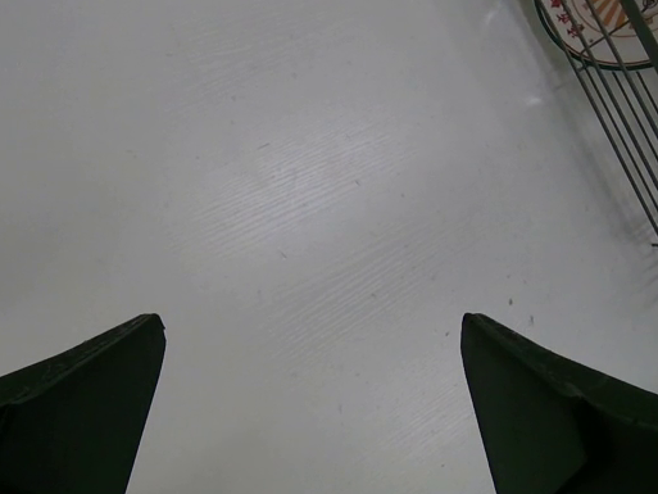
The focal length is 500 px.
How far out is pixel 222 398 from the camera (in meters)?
0.356

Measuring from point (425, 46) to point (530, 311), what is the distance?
255 mm

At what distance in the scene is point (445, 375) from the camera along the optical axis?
0.413 meters

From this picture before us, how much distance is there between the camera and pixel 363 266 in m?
0.407

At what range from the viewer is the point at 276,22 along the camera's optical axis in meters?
0.418

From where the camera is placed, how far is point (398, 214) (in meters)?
0.423

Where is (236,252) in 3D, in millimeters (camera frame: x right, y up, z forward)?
(-69, -4, 376)

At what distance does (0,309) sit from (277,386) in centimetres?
19.4

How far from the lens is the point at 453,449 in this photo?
1.331ft

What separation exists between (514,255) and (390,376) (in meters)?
0.160

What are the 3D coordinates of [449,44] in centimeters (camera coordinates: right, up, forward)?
(11.0, 18.4, 46.4)

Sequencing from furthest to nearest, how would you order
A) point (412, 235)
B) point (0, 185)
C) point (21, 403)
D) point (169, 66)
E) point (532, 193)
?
1. point (532, 193)
2. point (412, 235)
3. point (169, 66)
4. point (0, 185)
5. point (21, 403)

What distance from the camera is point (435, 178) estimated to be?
1.439ft

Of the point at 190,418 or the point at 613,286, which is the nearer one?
the point at 190,418

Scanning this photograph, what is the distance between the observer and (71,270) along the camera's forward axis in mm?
343

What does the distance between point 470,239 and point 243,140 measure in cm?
21.0

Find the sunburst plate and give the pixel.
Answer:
(647, 7)

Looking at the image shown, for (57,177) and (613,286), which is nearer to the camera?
(57,177)
